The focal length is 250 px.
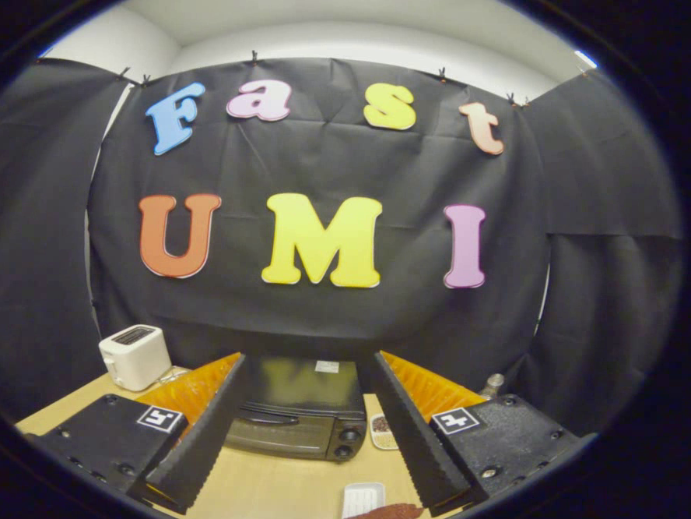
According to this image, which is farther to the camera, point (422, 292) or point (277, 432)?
point (422, 292)

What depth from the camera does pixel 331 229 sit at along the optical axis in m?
0.76

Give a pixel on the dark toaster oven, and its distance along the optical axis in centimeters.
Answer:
(299,414), 32.8 centimeters

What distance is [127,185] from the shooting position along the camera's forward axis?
0.62 metres

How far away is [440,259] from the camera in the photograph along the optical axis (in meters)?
0.76

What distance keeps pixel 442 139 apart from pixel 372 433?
1.05 meters

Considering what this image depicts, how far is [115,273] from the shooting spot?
0.61 m

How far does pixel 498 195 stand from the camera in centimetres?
74.4

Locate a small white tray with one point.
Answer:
(362, 501)

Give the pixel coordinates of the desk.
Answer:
(269, 489)

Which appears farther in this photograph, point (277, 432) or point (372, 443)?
point (372, 443)

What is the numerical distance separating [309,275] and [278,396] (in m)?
0.44

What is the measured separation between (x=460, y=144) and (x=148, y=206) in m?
1.14

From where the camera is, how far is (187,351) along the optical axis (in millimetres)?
680

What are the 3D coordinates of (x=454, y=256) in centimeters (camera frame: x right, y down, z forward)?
(35.3, -1.0, 75.8)

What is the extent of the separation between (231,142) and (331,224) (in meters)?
0.47

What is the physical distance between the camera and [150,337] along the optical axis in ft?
1.73

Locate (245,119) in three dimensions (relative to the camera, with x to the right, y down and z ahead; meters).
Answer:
(-0.330, -0.564, 0.691)

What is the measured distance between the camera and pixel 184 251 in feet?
2.25

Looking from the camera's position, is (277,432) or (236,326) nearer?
(277,432)

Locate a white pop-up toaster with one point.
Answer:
(135, 356)
